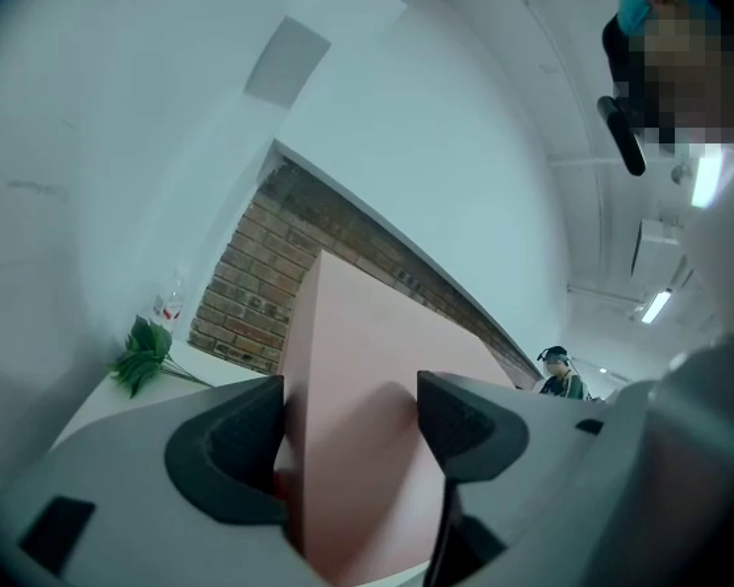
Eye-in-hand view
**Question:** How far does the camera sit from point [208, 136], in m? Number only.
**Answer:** 0.330

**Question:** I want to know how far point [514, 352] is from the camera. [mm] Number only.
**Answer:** 2084

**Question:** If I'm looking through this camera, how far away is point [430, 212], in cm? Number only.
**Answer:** 80.3

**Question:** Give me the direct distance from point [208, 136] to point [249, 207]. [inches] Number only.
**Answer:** 11.6

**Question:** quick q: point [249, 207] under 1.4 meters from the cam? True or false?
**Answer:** True.

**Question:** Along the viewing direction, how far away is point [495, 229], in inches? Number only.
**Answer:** 42.1

